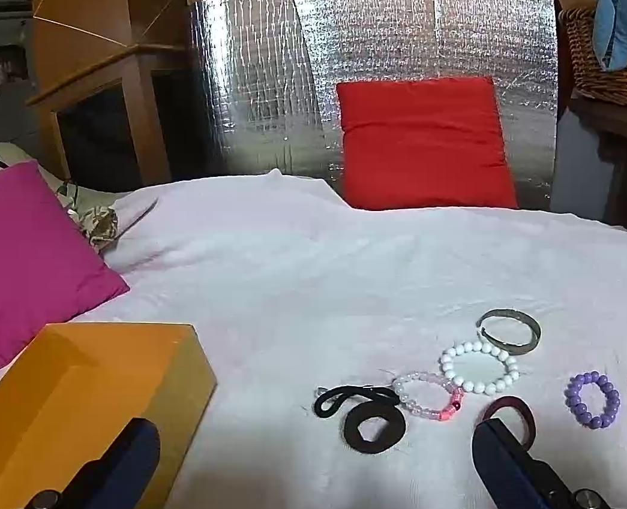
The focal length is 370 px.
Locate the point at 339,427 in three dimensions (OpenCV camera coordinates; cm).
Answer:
(1.9, 12.6, 24.7)

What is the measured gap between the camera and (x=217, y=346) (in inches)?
13.87

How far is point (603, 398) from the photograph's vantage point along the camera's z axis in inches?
8.62

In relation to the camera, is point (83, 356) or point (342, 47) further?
point (342, 47)

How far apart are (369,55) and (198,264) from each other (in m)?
0.705

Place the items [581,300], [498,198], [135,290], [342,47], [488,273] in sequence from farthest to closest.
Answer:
1. [342,47]
2. [498,198]
3. [135,290]
4. [488,273]
5. [581,300]

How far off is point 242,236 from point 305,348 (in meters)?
0.309

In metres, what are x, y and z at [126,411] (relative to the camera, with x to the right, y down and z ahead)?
(-0.164, 0.130, 0.268)

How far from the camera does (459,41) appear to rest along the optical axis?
31.55 inches

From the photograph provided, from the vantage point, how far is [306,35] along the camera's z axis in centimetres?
87.1

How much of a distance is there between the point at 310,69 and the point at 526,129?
0.604 metres

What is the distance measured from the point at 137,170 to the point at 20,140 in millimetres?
489

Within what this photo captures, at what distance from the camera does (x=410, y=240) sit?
21.01 inches

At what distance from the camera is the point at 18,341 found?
15.13 inches

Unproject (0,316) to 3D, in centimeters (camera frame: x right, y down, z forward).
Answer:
(-42.8, 6.2, 36.4)

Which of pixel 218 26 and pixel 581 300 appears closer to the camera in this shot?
pixel 581 300

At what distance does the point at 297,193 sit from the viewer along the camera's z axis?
0.647 metres

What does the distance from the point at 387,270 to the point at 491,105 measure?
2.175 feet

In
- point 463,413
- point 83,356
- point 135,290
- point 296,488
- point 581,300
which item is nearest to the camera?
point 296,488

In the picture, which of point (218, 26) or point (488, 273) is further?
point (218, 26)

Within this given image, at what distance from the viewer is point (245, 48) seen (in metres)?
0.909

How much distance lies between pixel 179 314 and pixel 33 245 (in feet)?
0.939

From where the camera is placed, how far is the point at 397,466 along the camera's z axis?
20.9 cm
